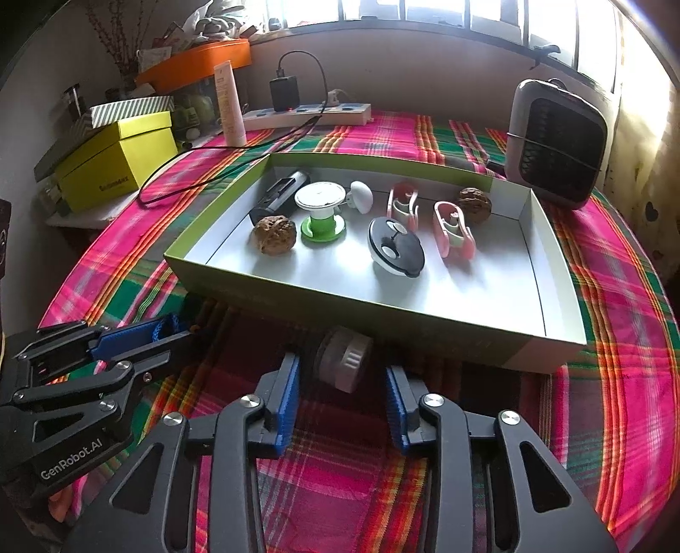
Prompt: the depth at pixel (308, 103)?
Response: Approx. 20 inches.

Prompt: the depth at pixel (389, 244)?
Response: Approx. 6 inches.

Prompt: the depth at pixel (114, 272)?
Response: Approx. 8 inches.

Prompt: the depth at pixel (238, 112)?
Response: Approx. 12 inches.

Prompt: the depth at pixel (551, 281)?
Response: Approx. 5 inches.

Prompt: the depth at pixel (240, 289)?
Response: Approx. 5 inches.

